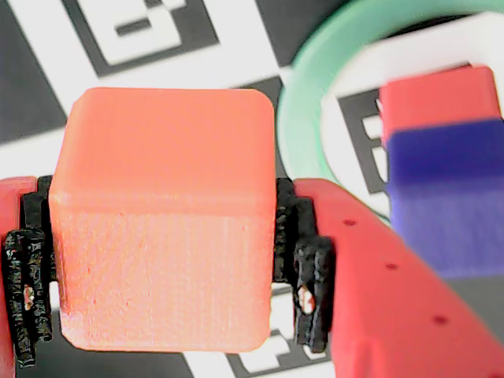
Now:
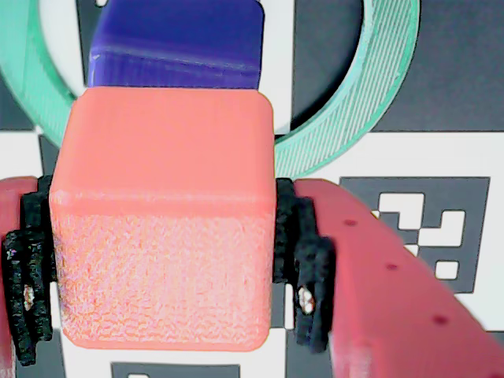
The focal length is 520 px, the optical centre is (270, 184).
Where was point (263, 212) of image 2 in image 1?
moved
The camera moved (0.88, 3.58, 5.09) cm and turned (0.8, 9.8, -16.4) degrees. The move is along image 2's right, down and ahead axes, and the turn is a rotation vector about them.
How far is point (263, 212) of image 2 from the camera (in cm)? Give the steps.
Match in image 1: it moved, so can't triangulate
Depth by eye ≈ 10.4 cm
